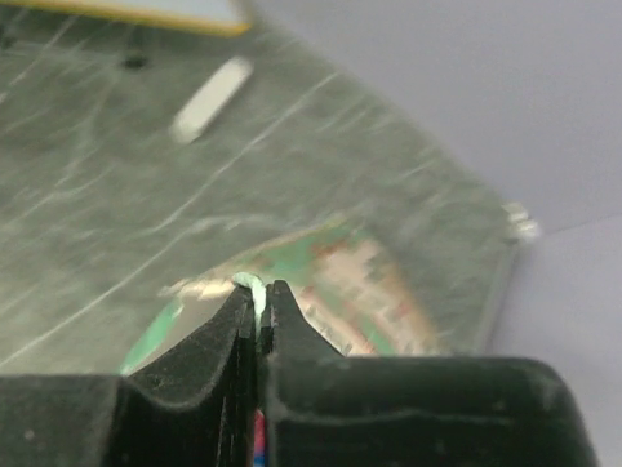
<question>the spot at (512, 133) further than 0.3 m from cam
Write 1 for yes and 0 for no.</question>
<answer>1</answer>
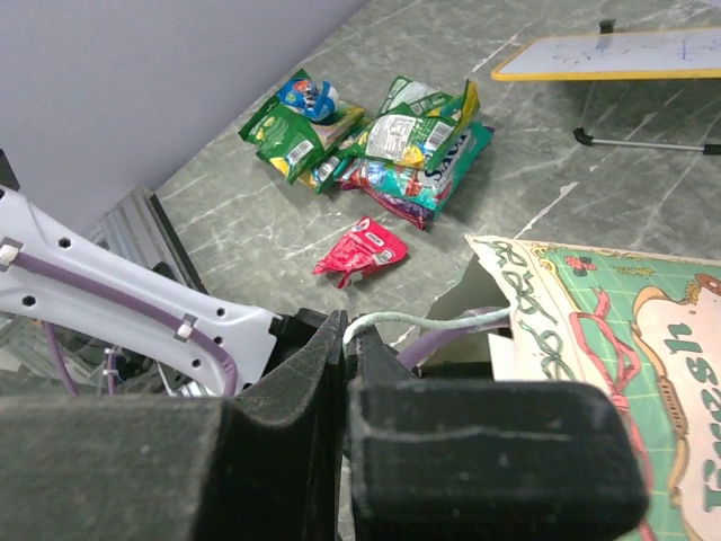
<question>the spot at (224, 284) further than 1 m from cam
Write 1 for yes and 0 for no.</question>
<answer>0</answer>
